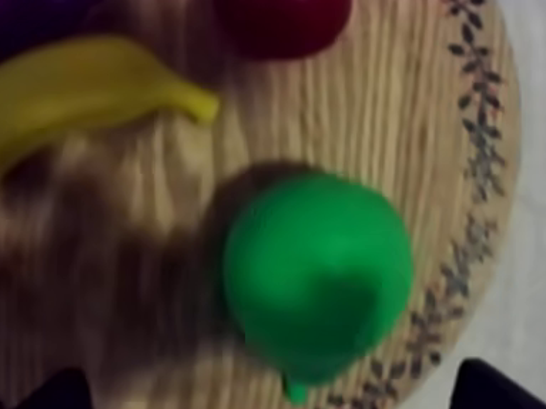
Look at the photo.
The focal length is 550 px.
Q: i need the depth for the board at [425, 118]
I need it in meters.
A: 0.235 m.
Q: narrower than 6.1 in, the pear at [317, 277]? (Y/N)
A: Y.
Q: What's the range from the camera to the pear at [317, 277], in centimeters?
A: 18.0 cm.
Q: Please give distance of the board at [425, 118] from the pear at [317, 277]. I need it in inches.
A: 4.1 in.
